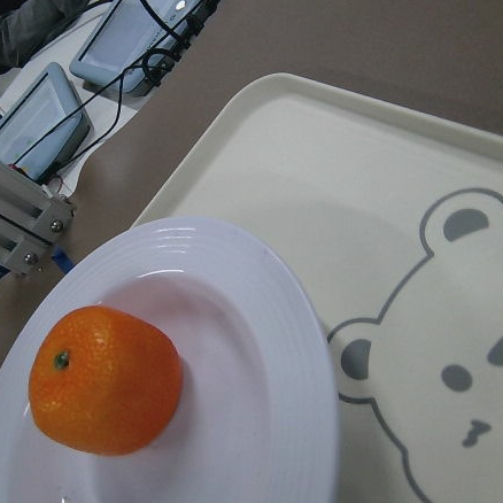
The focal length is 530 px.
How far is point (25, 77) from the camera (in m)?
1.005
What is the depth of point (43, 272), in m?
0.407
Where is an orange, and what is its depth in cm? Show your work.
Pixel: (107, 370)
Edge pixels: (79, 449), (132, 316)
Size in the image = √((132 - 79)² + (449 - 316)²) = 143 px
Actual size ≈ 5.6 cm
Distance = focal length × actual size / size in the image = 530 × 5.6 / 143 = 20.8 cm
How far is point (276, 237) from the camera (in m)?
0.278
